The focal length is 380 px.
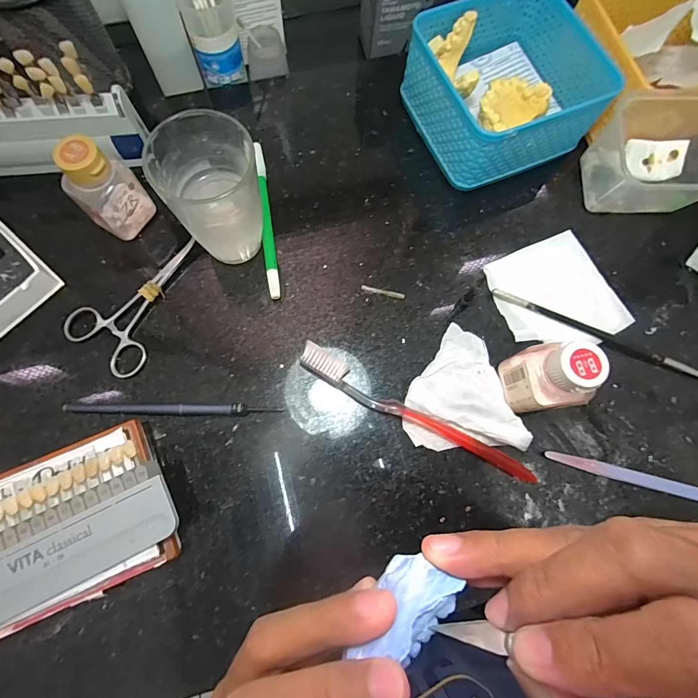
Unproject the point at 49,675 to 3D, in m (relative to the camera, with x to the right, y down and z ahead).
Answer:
(-0.190, 0.207, 0.230)

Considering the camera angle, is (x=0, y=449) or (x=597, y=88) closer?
(x=0, y=449)

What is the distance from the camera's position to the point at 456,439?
276mm

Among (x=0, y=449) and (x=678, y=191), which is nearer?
(x=0, y=449)

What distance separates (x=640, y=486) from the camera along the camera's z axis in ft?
0.918

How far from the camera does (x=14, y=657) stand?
231 mm

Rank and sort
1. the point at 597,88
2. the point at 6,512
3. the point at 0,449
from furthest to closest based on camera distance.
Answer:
1. the point at 597,88
2. the point at 0,449
3. the point at 6,512

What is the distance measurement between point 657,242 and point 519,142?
15.4 cm

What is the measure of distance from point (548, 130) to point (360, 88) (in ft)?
0.571

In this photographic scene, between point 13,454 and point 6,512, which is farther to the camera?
point 13,454

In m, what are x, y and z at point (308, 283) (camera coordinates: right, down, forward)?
(-0.034, -0.053, 0.311)

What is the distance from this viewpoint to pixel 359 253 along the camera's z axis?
1.052 feet

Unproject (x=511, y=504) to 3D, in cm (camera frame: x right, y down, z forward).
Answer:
(11.5, 11.1, 27.3)

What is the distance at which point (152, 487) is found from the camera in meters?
0.236

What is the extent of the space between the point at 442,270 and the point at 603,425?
0.559 ft

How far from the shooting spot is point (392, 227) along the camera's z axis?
33.0 centimetres

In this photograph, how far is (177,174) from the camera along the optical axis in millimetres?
259

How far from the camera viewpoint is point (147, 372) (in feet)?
0.934

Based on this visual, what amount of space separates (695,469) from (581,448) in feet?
0.272

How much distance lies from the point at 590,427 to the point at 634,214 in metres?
0.198

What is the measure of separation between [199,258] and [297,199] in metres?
0.099

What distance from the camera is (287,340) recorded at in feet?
0.975

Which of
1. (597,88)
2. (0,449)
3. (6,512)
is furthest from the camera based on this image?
(597,88)
